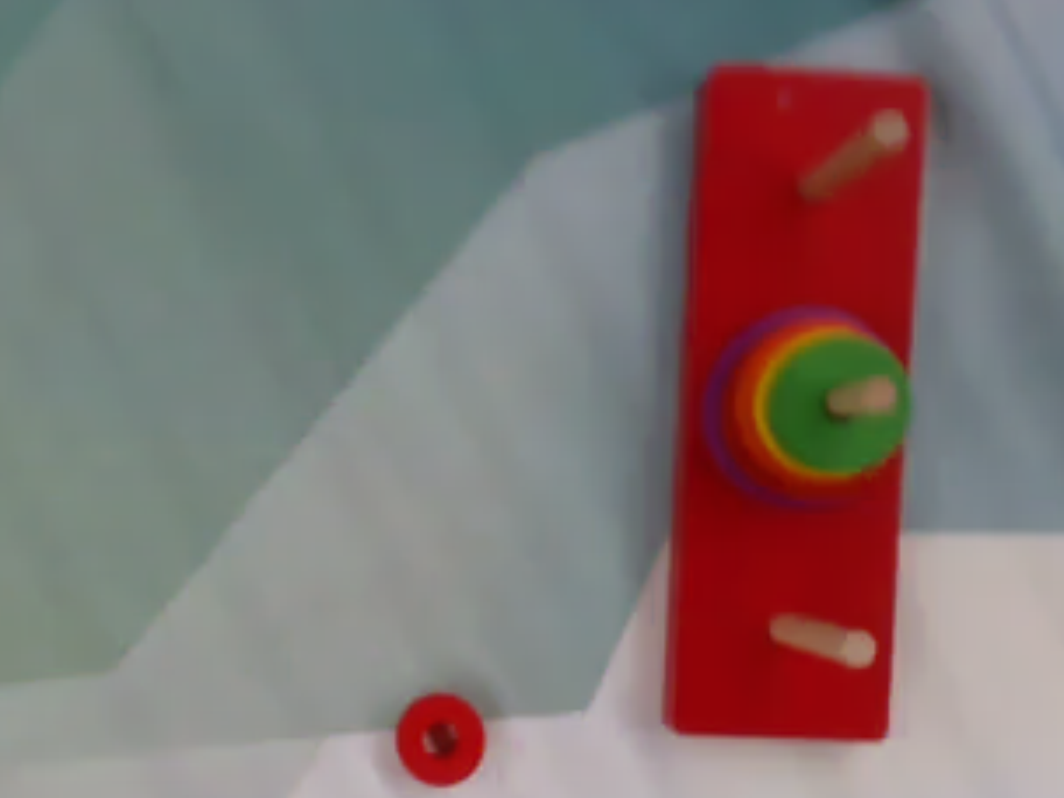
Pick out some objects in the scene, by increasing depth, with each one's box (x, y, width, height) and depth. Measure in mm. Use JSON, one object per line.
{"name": "green ring", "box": [760, 336, 150, 140], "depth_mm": 391}
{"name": "red peg board", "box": [665, 66, 263, 676], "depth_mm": 423}
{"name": "red ring", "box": [396, 693, 90, 95], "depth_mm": 425}

